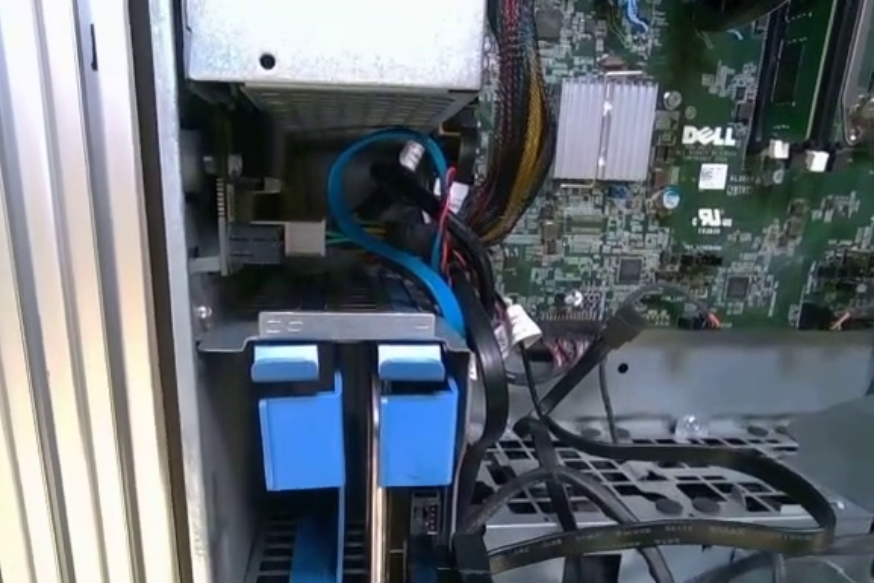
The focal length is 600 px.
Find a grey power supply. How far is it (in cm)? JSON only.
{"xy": [337, 44], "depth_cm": 12.3}
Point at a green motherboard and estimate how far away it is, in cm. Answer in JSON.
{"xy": [632, 196], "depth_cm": 28.1}
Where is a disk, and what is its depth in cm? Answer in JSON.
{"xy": [417, 433], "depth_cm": 15.8}
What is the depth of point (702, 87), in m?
0.269
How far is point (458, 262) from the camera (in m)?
0.209
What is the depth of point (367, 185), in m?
0.219
